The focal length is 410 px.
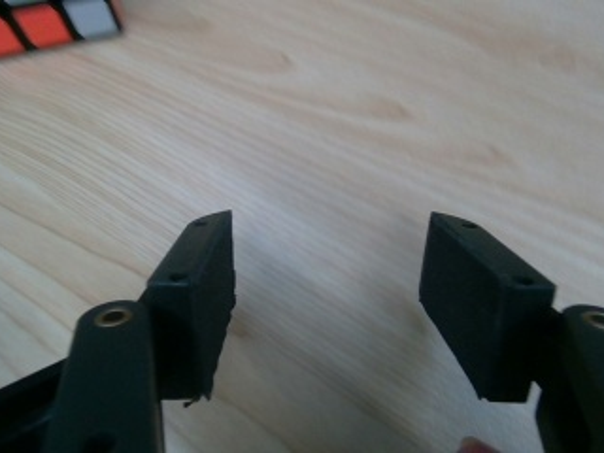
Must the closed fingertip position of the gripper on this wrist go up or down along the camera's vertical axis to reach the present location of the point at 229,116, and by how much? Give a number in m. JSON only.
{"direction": "up", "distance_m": 0.048}

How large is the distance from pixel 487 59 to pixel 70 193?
0.160 metres

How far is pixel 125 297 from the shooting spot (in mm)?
113

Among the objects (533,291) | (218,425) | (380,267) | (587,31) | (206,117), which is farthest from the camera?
(587,31)

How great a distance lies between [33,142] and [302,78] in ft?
0.326

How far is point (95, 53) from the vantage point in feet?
0.528

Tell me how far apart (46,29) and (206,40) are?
61 mm

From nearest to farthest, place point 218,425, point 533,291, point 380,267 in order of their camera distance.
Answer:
point 533,291, point 218,425, point 380,267

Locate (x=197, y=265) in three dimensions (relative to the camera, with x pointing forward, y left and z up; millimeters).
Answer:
(74, 19, -7)

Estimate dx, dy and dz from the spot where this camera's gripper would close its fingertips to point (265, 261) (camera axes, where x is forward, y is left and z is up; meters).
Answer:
(0.006, 0.016, -0.002)

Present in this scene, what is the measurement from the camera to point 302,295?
114 mm

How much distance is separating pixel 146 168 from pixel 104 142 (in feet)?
0.066

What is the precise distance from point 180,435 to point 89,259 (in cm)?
5.6

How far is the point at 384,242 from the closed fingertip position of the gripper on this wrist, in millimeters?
22

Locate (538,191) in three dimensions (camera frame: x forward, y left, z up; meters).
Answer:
(0.133, -0.075, 0.011)

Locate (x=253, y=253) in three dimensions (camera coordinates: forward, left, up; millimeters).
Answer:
(120, 14, -8)

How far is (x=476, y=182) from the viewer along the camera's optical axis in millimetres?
134

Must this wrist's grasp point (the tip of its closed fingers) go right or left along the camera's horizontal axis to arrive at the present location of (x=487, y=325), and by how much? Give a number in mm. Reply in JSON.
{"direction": "right", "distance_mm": 25}

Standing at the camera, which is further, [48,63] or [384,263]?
[48,63]

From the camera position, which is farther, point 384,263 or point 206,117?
point 206,117

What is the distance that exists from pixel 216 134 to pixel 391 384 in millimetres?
96

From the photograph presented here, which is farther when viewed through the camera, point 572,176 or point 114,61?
point 114,61

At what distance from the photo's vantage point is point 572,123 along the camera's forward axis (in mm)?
146

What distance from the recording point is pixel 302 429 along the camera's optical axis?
0.098 m

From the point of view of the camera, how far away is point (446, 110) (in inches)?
5.85

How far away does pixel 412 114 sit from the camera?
148 mm

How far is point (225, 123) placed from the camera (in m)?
0.144
